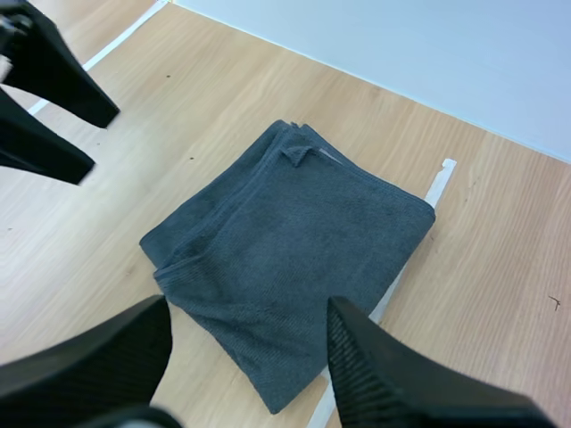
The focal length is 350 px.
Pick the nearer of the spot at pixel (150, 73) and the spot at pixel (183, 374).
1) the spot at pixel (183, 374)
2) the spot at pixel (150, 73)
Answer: 1
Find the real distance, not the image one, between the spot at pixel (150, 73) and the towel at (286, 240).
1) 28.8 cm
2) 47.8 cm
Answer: 1
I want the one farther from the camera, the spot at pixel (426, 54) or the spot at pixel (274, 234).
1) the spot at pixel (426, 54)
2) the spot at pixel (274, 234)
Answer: 1
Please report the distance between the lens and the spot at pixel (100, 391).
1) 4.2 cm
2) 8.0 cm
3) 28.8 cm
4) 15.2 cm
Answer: 2
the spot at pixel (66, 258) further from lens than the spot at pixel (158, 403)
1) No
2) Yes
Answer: 2
